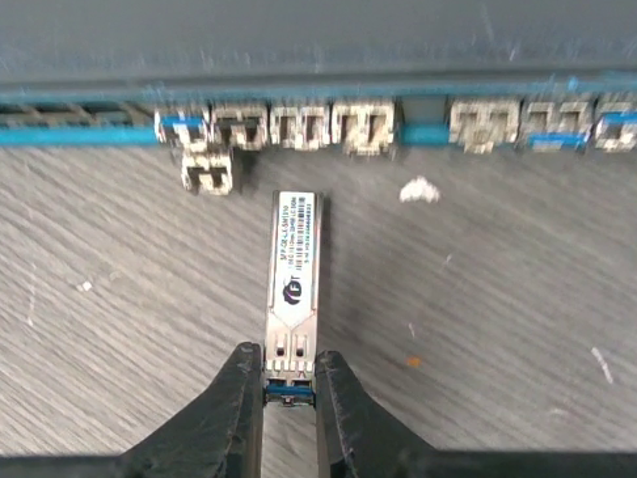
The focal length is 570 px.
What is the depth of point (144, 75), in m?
0.12
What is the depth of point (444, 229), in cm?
15.2
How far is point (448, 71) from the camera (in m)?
0.11
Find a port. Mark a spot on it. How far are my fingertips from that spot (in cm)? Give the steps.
Where the fingertips would meet: at (291, 362), depth ≈ 14.9 cm
Port: at (484, 119), depth ≈ 12.0 cm
Forward = object depth − fingertip depth = 12.0 − 14.9 = -2.9 cm
Right of the fingertips ≈ 4.1 cm
Down from the fingertips ≈ -5.5 cm
Straight-line distance = √(forward² + right² + down²) = √((-2.9)² + 4.1² + (-5.5)²) = 7.4 cm
